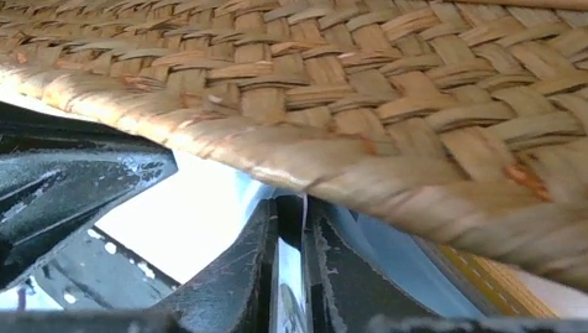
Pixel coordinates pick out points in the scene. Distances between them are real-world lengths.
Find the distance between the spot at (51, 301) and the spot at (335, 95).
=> 41.1 centimetres.
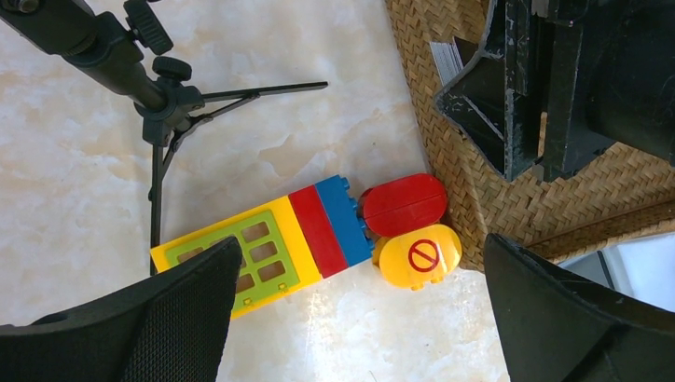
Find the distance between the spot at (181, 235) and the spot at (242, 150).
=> 7.6 centimetres.
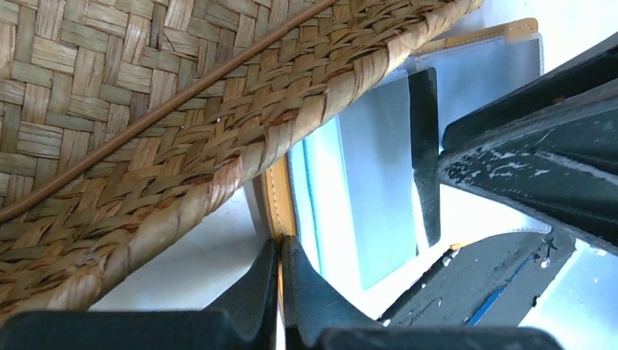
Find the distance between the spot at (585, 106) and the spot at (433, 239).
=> 9.3 centimetres.
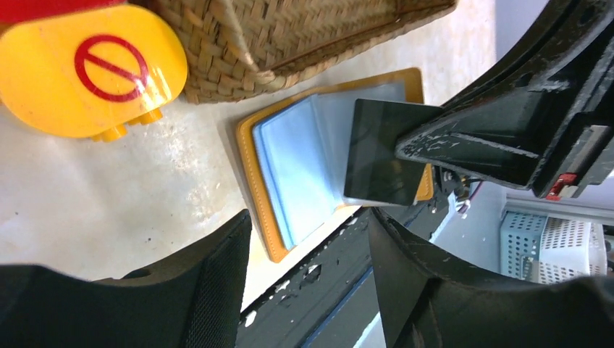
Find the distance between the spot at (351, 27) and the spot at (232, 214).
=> 18.3 centimetres.
